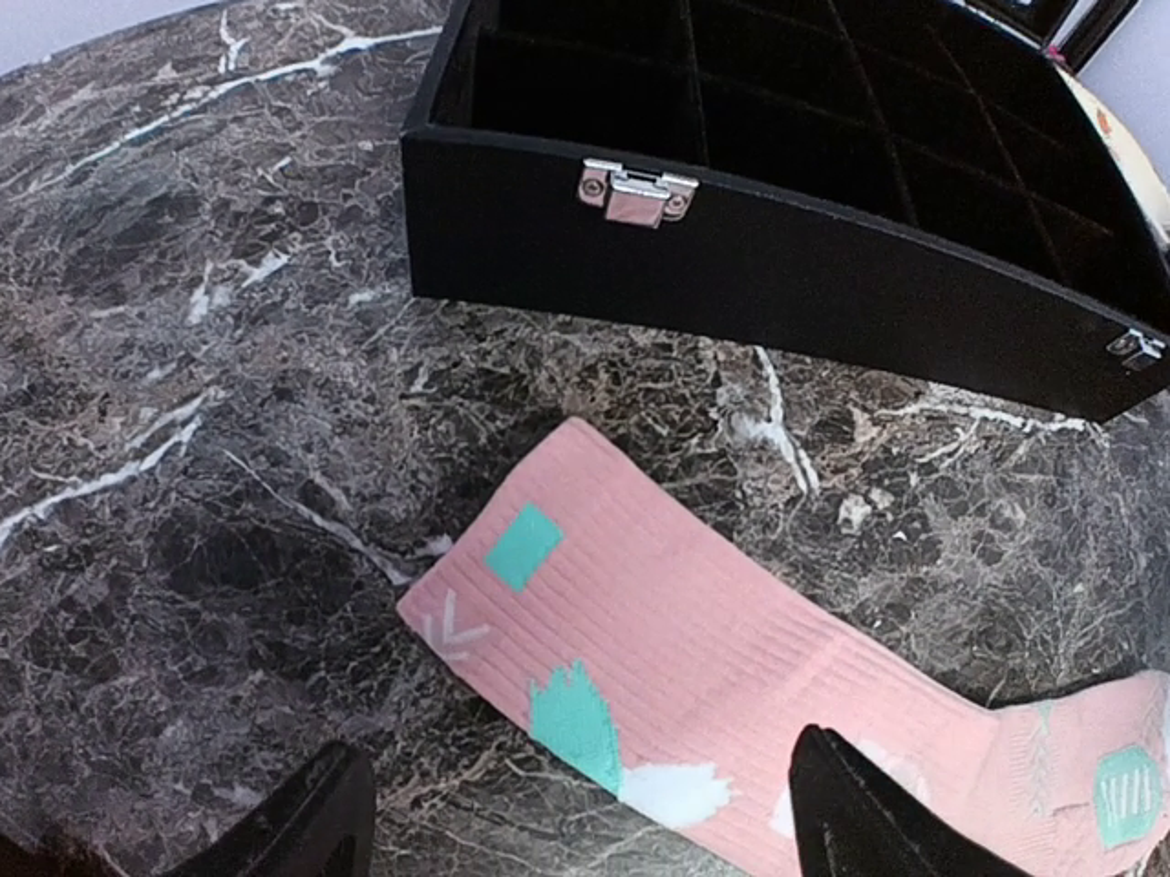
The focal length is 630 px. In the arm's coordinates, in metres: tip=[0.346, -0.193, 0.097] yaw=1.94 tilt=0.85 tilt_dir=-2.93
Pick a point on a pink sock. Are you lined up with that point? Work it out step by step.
Pink sock: pixel (604, 616)
Where the gripper would land if it went straight down: (531, 739)
Gap right in the image ~ 0.020 m
Gap up in the image ~ 0.035 m
Image right, in the arm's axes = (cos(yaw), sin(yaw)) = (cos(1.94), sin(1.94)) = (-0.361, 0.933)
Image up, in the arm's axes = (-sin(yaw), cos(yaw)) = (-0.933, -0.361)
Move = gap right * image right + gap up * image up = 0.020 * (-0.361, 0.933) + 0.035 * (-0.933, -0.361) = (-0.040, 0.006) m
Goal = tip + move = (0.346, -0.193) + (-0.040, 0.006) = (0.306, -0.187) m
Length of the move = sqrt((-0.040)**2 + 0.006**2) = 0.040 m
Lined up (within 0.02 m)? 0.040 >= 0.02, so no
